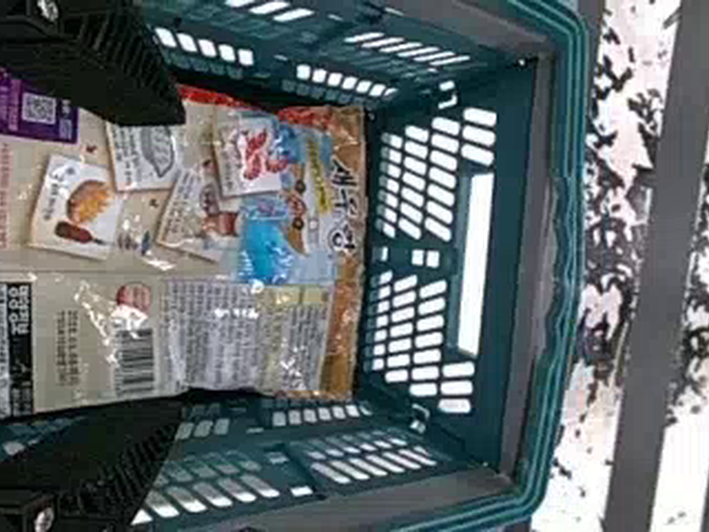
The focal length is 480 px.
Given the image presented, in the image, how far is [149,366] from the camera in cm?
23.5

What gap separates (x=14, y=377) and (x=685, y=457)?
8.150 feet

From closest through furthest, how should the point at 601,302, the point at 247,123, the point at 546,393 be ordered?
the point at 546,393 < the point at 247,123 < the point at 601,302

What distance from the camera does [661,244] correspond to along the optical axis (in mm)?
1780

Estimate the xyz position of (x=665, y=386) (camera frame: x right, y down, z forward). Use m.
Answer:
(1.240, 0.482, 1.877)

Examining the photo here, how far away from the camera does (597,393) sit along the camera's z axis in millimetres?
1674

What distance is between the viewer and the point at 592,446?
66.36 inches

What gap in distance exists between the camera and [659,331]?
5.981 feet

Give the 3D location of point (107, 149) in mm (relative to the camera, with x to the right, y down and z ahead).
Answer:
(-113, -53, 221)

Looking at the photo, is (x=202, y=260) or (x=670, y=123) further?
(x=670, y=123)

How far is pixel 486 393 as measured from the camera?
220 mm

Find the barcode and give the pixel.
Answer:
(134, 360)

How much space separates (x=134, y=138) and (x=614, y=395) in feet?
6.24

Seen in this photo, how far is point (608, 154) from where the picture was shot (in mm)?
1589

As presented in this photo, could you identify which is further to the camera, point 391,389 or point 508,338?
point 391,389

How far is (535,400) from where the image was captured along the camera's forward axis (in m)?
0.20

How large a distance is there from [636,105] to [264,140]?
180.5 centimetres

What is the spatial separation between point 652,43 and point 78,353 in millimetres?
2027
